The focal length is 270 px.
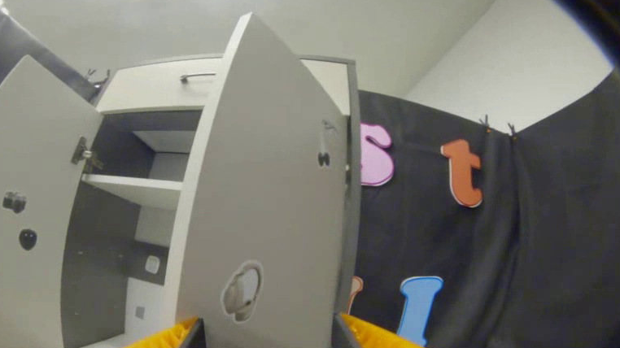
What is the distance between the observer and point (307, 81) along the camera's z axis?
29.4 centimetres

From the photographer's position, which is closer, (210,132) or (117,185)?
(210,132)

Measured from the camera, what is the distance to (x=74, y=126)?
12.72 inches

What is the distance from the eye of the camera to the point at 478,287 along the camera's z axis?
631 millimetres

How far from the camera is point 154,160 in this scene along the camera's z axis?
25.87 inches

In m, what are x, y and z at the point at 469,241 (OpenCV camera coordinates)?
(0.509, 0.212, 0.686)

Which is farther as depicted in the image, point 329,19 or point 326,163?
point 329,19

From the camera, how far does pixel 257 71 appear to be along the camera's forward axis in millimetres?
204

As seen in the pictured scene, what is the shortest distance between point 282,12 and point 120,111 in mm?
1300

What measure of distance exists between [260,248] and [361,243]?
0.560m

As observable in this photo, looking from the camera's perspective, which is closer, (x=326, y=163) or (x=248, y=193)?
(x=248, y=193)

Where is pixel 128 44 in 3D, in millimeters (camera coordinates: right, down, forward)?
(-1063, -1006, 1175)

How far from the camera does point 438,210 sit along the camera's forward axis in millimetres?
720

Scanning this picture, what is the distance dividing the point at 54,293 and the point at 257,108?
508mm

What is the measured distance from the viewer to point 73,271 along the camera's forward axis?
12.53 inches

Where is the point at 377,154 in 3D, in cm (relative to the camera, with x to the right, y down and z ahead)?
(20.5, -6.9, 77.9)

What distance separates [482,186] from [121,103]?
102.0 centimetres

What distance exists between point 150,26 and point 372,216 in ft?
5.252

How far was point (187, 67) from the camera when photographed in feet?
1.511

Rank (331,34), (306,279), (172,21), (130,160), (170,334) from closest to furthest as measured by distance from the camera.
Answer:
(170,334) → (306,279) → (130,160) → (172,21) → (331,34)

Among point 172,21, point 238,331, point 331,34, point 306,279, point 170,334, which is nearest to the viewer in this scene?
point 170,334

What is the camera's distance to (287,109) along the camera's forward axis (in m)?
0.240

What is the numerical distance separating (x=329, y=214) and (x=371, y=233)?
1.457 feet
